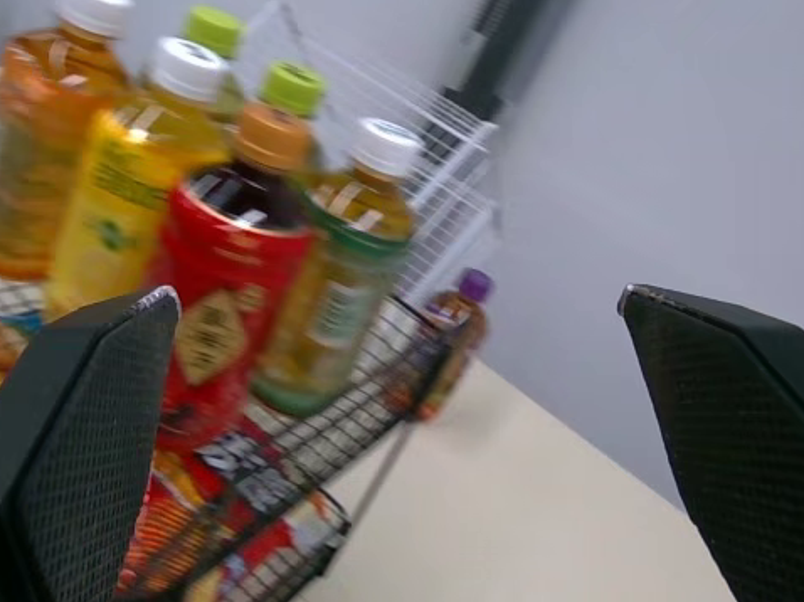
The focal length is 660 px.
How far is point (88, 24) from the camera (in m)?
0.286
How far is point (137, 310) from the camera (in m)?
0.084
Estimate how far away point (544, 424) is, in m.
0.694
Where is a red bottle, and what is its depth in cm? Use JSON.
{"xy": [238, 237], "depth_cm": 24.6}
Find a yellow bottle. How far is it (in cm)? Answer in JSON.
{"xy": [158, 137], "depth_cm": 26.6}
